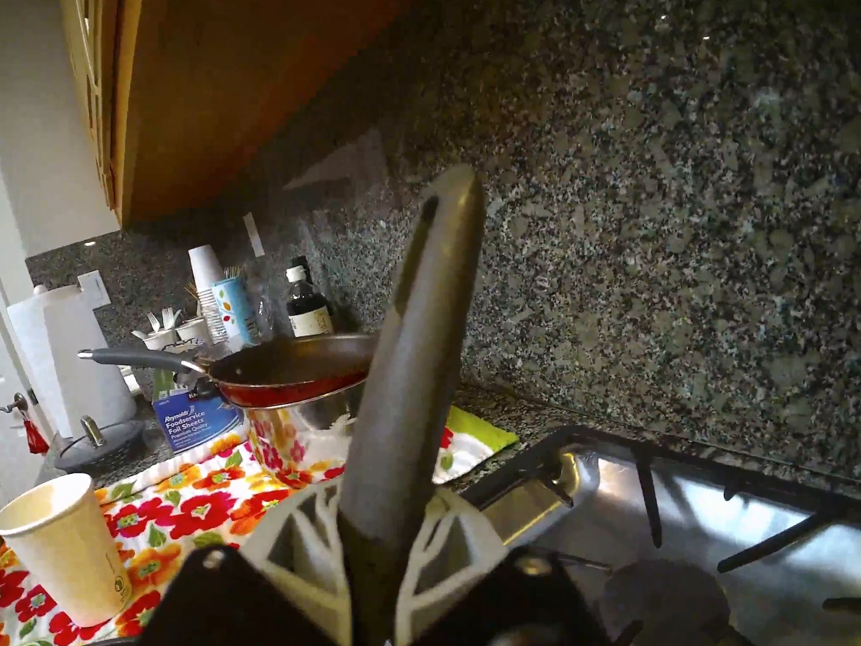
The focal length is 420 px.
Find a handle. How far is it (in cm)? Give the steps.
Position in the image: (414, 368)
Edge pixels: (359, 412), (442, 430)
Size in pixels = sqrt((442 - 359)^2 + (430 - 412)^2) = 85 px
True size ≈ 2.0 cm
Depth = focal length * true size / size in pixels = 420 * 2.0 / 85 = 9.9 cm
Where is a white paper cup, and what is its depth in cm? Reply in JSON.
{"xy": [54, 528], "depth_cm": 27.1}
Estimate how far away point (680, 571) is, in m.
0.21
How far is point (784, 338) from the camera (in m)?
0.25
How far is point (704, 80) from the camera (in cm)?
22.7
